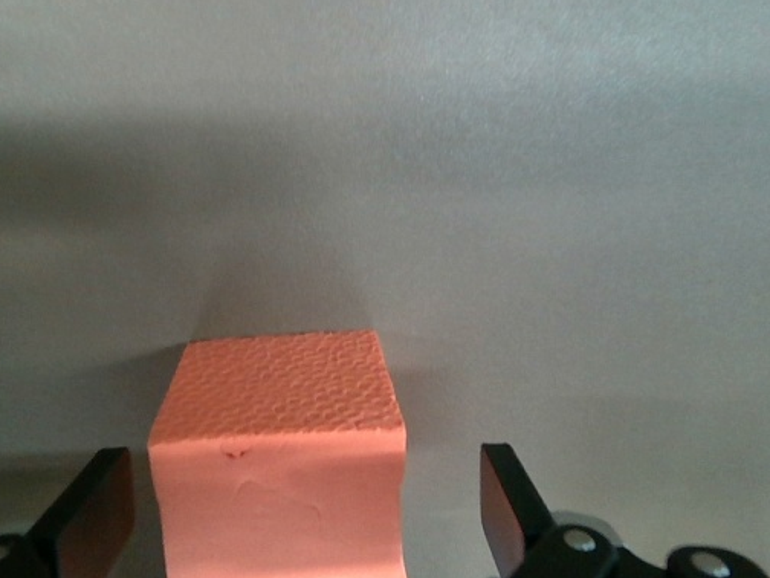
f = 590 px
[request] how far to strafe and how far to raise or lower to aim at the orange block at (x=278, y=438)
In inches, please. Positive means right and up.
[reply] -0.2, 0.8
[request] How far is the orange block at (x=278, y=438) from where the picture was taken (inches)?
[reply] 5.1
